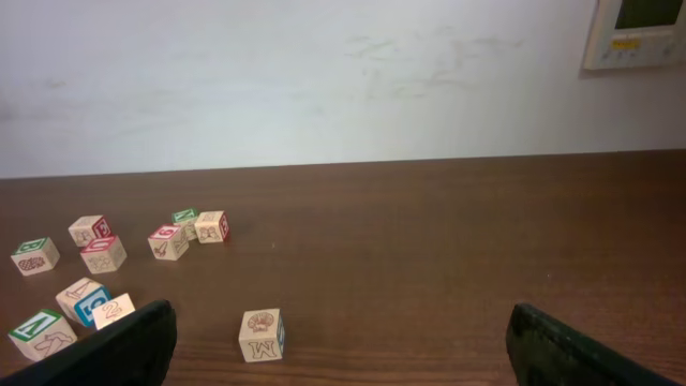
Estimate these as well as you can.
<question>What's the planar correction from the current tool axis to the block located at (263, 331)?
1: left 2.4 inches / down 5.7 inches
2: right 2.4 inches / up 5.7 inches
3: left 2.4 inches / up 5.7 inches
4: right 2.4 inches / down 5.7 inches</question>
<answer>1</answer>
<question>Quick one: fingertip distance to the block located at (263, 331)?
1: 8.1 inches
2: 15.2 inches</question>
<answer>1</answer>
